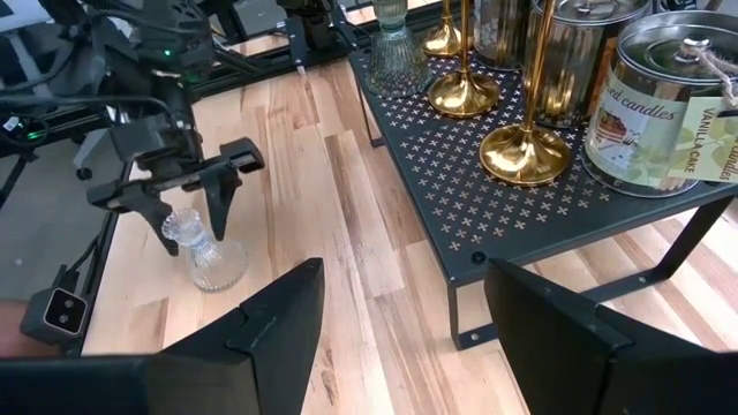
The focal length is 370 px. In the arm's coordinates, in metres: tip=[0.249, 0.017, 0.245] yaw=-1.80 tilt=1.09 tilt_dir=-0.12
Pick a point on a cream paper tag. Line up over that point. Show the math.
Cream paper tag: pixel (703, 160)
Spot straight below the gripper: below the picture
Gap right in the picture ≈ 0.159 m
Gap up in the picture ≈ 0.098 m
Picture right, in the arm's axes = (cos(yaw), sin(yaw)) = (cos(-1.80), sin(-1.80)) = (-0.227, -0.974)
Picture up, in the arm's axes = (-sin(yaw), cos(yaw)) = (0.974, -0.227)
Move = gap right · picture right + gap up · picture up = 0.159 · (-0.227, -0.974) + 0.098 · (0.974, -0.227) = (0.059, -0.177) m
New position = tip + move = (0.249, 0.017) + (0.059, -0.177) = (0.308, -0.160) m
Length of the move = √(0.059² + (-0.177)²) = 0.187 m
Already lined up (within 0.02 m)? 0.187 ≥ 0.02, so no
